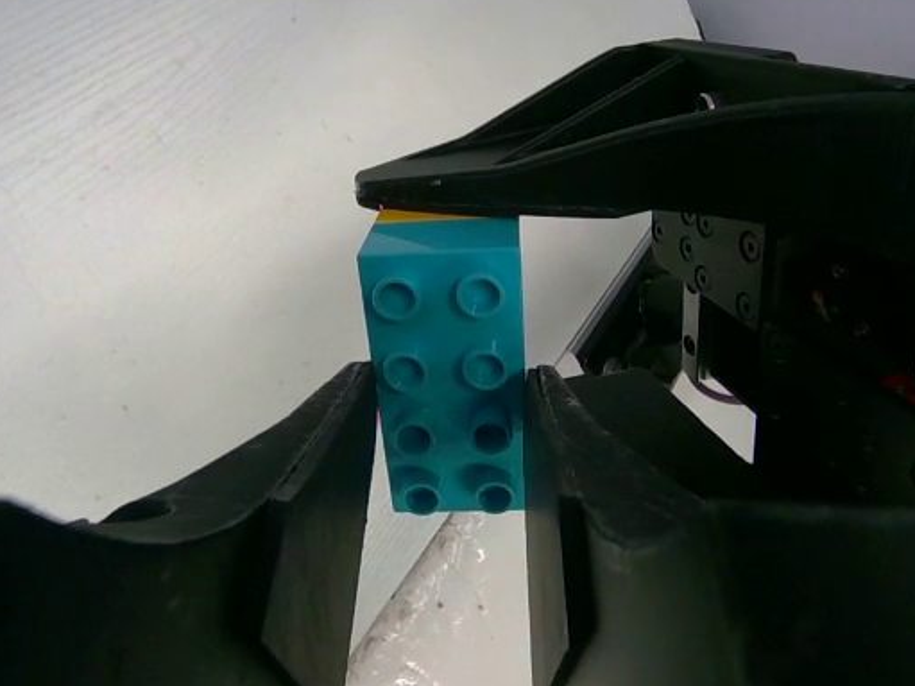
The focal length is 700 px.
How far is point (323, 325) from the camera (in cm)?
38.0
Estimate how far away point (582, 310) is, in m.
0.536
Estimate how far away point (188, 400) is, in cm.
33.0
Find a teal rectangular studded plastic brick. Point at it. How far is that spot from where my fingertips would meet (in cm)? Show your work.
Where the fingertips would meet: at (443, 381), depth ≈ 14.9 cm
Teal rectangular studded plastic brick: at (443, 294), depth ≈ 13.5 cm
Ahead = object depth − fingertip depth = 13.5 − 14.9 = -1.4 cm
Right of the fingertips ≈ 0.0 cm
Down from the fingertips ≈ -1.8 cm
Total distance = √(ahead² + right² + down²) = √((-1.4)² + 0.0² + (-1.8)²) = 2.3 cm
